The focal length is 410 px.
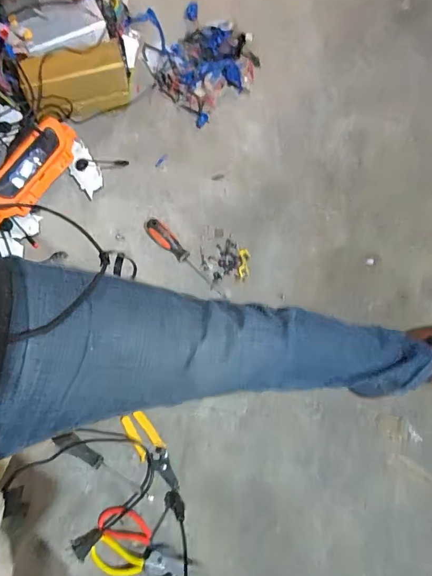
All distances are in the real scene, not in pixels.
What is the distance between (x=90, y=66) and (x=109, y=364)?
0.708m

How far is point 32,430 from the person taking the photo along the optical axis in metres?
0.369

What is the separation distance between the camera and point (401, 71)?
104.6 cm

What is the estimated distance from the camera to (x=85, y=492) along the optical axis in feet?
2.325

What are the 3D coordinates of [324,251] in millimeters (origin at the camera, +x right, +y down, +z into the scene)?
(219, -73, 856)

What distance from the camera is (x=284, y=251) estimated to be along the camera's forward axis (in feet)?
2.821

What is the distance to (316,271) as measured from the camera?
84.4cm

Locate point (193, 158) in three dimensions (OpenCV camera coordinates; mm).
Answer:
(-52, -286, 929)

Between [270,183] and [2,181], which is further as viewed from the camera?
[270,183]

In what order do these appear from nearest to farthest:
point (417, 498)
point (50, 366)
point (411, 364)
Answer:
point (50, 366) < point (411, 364) < point (417, 498)

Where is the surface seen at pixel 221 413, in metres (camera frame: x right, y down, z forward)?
(0.010, 0.249, 0.788)

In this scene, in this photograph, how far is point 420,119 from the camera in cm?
102.1

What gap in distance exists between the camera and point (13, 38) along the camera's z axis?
812mm

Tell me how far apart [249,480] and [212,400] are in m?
0.167

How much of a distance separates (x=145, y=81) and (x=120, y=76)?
0.117 meters

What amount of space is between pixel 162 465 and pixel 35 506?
9.64 inches

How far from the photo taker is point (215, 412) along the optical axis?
78.9 centimetres

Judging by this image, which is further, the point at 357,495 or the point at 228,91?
the point at 228,91

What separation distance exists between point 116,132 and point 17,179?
254mm

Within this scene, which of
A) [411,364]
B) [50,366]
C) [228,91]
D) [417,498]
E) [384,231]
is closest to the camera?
[50,366]

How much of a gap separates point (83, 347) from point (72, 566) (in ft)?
1.790

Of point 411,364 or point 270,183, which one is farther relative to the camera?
point 270,183

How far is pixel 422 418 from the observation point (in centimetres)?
78.1
